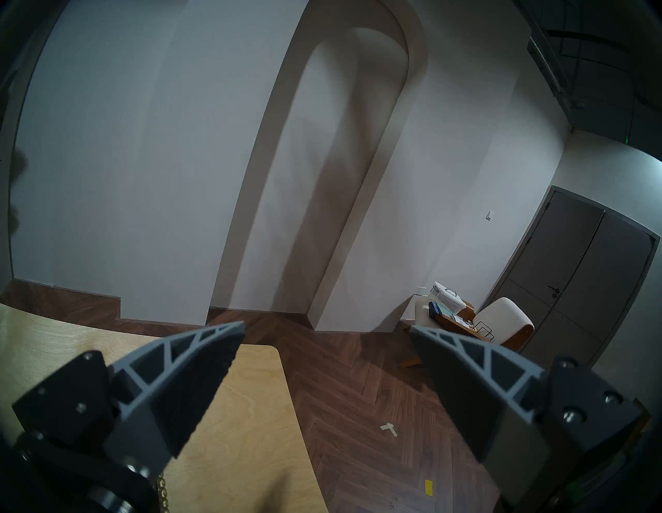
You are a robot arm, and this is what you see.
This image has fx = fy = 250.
**Question:** Find how much deeper the point at (x=303, y=119) is than the point at (x=249, y=400) in this image.
A. 99 cm
B. 30 cm
C. 54 cm
**Answer:** A

**Question:** is the point at (x=565, y=287) more distant from the lens than the point at (x=445, y=472)
A. No
B. Yes
**Answer:** B

**Question:** From the camera's point of view, is the point at (x=249, y=481) or the point at (x=212, y=96) farther away?
A. the point at (x=249, y=481)
B. the point at (x=212, y=96)
**Answer:** B

**Question:** Determine the distance from the point at (x=303, y=119) to the point at (x=445, y=472).
A. 304 cm
B. 146 cm
C. 210 cm
D. 101 cm
**Answer:** C

**Question:** Please compute the straight-line distance between the point at (x=249, y=400) and the point at (x=565, y=287).
A. 977 cm
B. 316 cm
C. 555 cm
**Answer:** B

**Question:** Please tell me the depth of the point at (x=319, y=128) as seen from the camera.
A. 273 cm
B. 78 cm
C. 145 cm
**Answer:** C

